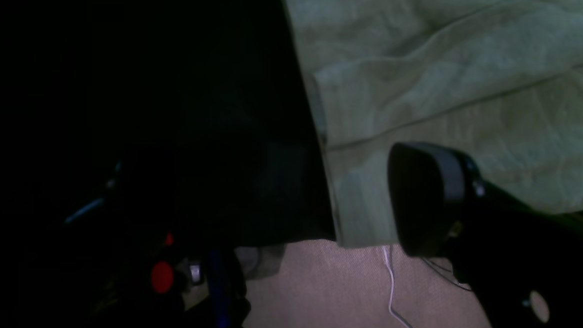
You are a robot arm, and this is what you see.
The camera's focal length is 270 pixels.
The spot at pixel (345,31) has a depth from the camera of 0.174m.
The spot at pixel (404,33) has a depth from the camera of 0.167m.
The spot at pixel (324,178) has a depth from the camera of 0.190m.
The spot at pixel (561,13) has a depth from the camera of 0.148m.
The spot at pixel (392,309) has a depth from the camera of 0.884m.
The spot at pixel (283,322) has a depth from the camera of 0.959m.
